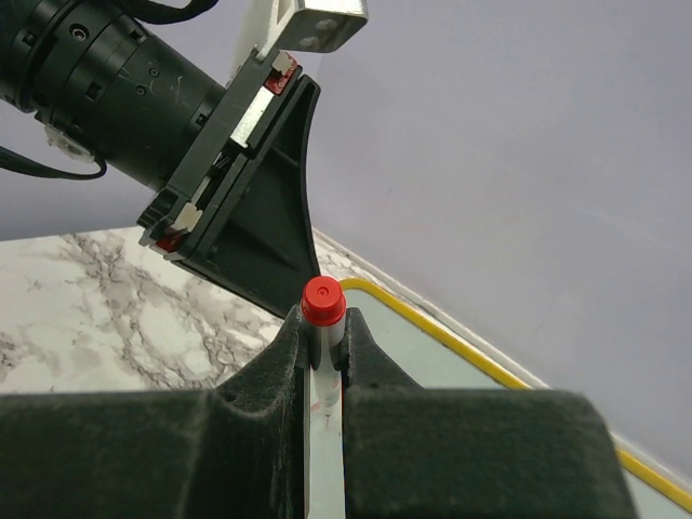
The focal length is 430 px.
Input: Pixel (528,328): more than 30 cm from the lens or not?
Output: yes
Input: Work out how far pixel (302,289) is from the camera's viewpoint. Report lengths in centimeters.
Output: 20.8
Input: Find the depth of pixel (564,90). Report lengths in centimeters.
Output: 53.4
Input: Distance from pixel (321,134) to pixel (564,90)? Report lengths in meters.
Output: 0.395
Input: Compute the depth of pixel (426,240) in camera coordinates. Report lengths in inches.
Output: 26.7
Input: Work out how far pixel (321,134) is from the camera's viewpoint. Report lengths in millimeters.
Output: 759
